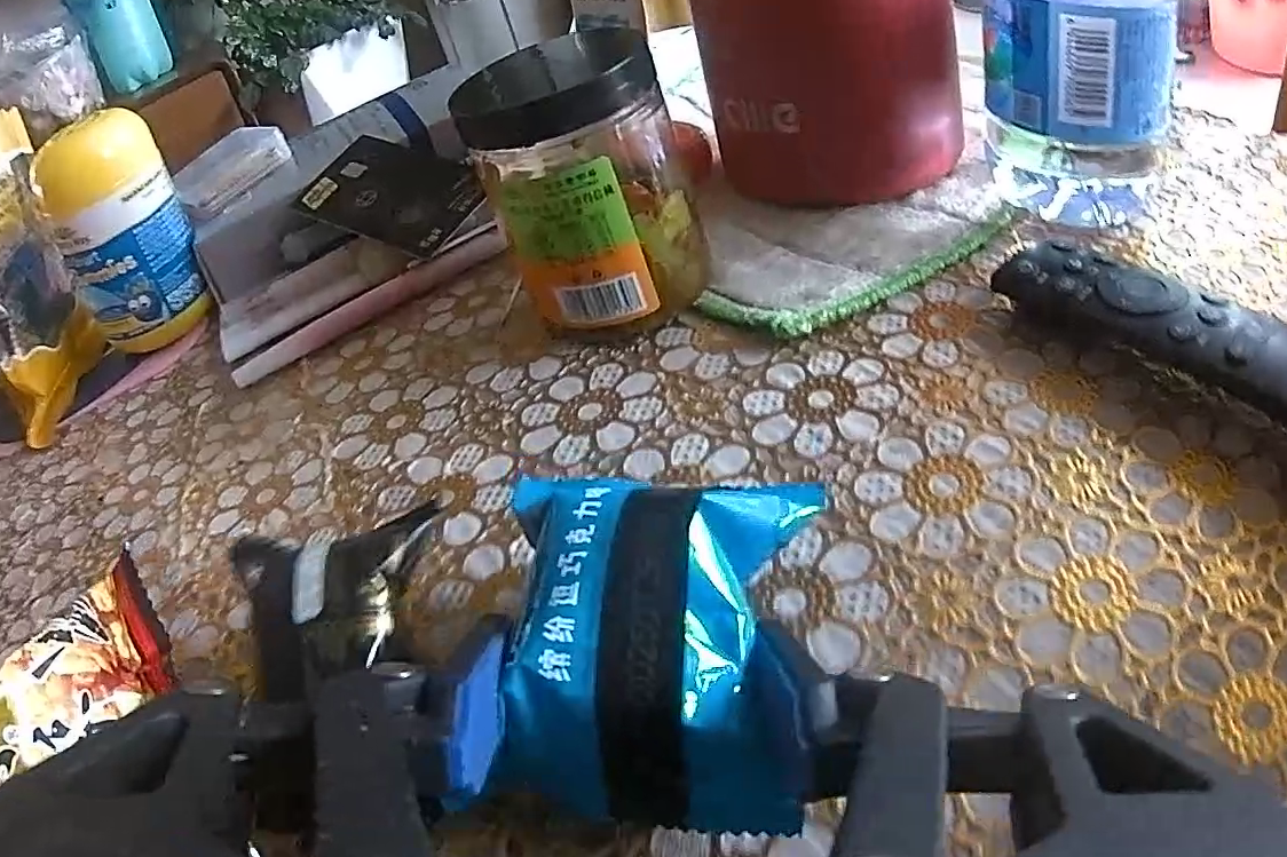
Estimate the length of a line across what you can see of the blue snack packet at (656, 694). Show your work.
Real span ≈ 5.3 cm
Edges: (648, 823), (670, 488)
Span in the image = sqrt((670 - 648)^2 + (823 - 488)^2) = 336 px
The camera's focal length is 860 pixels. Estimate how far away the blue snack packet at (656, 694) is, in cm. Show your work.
Distance = focal length * real span / span in the image = 860 * 5.3 / 336 = 13.6 cm
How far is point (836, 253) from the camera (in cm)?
27.0
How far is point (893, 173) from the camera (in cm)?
28.1
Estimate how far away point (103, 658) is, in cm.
15.4
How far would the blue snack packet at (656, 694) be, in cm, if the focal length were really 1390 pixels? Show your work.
Distance = focal length * real span / span in the image = 1390 * 5.3 / 336 = 21.9 cm
